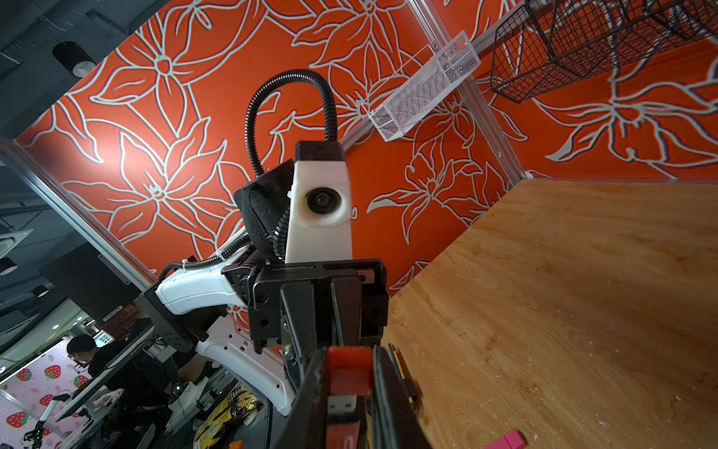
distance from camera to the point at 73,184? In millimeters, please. around 631 mm
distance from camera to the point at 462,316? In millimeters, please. around 542 mm
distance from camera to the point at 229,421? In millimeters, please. around 754 mm
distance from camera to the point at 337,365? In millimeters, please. around 89 mm
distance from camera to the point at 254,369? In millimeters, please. around 441 mm
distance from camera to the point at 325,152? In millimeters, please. around 169 mm
